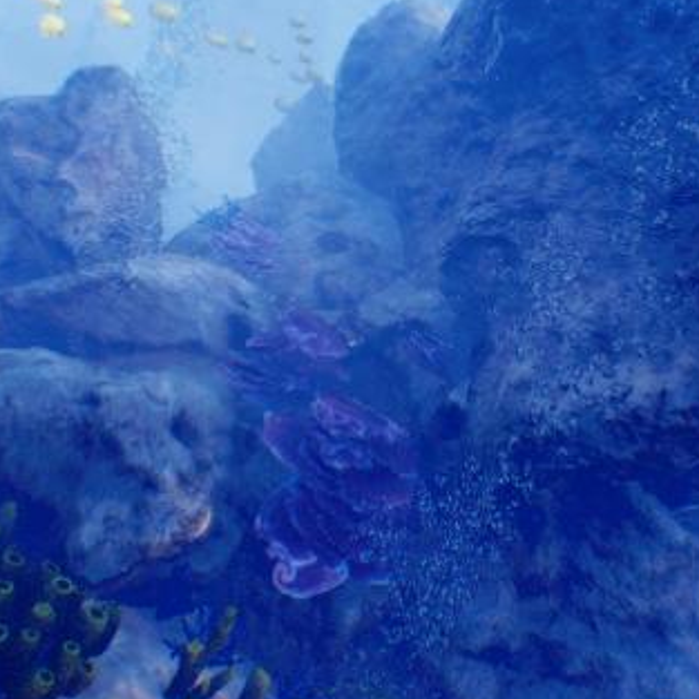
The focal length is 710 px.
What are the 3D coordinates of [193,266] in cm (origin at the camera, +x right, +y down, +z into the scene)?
(-198, -116, 988)

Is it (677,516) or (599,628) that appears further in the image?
(677,516)

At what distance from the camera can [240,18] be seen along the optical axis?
130ft

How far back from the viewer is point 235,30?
131 ft

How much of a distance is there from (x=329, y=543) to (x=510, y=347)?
2713mm

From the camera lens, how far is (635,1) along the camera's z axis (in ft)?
25.8

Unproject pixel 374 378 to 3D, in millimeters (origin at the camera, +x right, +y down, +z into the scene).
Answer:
(392, 331, 9943)

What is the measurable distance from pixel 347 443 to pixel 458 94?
5.88 meters

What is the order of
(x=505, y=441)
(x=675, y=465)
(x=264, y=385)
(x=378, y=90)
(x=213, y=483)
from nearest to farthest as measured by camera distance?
(x=675, y=465), (x=505, y=441), (x=213, y=483), (x=264, y=385), (x=378, y=90)

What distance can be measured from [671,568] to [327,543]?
334cm

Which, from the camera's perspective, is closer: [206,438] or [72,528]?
[72,528]

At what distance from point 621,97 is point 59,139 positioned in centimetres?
775

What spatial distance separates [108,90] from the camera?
35.2 ft

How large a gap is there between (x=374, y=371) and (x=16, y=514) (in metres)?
4.33

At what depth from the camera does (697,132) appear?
712cm

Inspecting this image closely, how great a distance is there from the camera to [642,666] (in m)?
6.89

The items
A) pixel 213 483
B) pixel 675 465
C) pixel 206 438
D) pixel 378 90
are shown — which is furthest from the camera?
pixel 378 90

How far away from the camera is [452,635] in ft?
24.6

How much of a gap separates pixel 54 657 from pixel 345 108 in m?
10.4

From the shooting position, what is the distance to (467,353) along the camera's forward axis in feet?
29.9

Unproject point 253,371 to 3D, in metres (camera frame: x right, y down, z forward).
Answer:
(-1.08, 0.19, 9.16)

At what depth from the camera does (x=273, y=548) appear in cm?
713

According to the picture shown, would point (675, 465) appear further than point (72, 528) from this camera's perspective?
No
